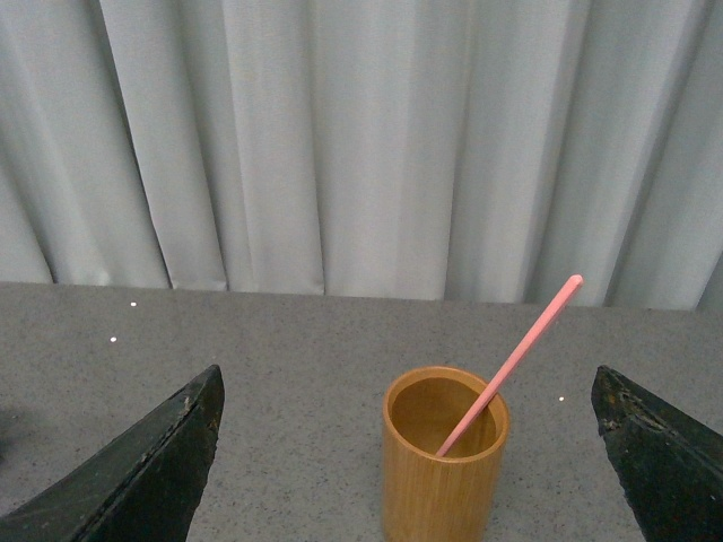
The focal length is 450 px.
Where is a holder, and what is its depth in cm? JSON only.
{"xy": [443, 466], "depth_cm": 26.3}
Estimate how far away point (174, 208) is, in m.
0.57
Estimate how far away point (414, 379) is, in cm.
32.2
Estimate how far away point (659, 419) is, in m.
0.08
